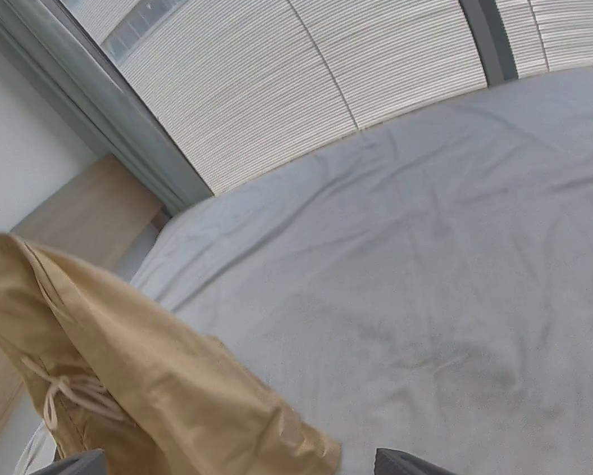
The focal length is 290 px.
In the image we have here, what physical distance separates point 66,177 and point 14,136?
0.31 m

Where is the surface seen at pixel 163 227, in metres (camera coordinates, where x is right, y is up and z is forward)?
(-0.681, 0.073, 1.425)

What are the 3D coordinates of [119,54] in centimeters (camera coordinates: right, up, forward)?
(-76.6, 91.2, 114.2)

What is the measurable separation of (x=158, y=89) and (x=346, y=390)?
1.44 m

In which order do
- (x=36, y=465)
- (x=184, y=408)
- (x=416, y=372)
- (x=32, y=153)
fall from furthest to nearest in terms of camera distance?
(x=32, y=153) > (x=36, y=465) > (x=416, y=372) > (x=184, y=408)

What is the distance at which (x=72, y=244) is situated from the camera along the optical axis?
93.4 centimetres

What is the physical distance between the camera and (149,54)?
1.15 meters

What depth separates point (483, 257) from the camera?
40.1 centimetres

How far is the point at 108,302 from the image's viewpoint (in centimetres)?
20.7

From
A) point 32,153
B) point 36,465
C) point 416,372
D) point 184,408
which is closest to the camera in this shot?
point 184,408

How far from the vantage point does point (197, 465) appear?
188mm

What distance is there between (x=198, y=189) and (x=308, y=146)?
1.824ft

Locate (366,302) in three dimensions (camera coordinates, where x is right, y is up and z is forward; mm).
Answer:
(109, -95, 436)

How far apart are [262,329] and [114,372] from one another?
34.0 centimetres

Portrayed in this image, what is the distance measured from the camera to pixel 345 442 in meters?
0.28

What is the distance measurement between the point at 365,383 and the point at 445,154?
58.6 centimetres

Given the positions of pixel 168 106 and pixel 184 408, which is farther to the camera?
pixel 168 106

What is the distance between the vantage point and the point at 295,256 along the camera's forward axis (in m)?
0.63

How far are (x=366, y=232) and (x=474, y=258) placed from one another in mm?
216

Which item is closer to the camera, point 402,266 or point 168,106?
point 402,266

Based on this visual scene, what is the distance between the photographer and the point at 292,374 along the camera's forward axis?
1.276 feet

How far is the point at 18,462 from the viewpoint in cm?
41.2

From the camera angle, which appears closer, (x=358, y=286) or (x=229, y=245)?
(x=358, y=286)
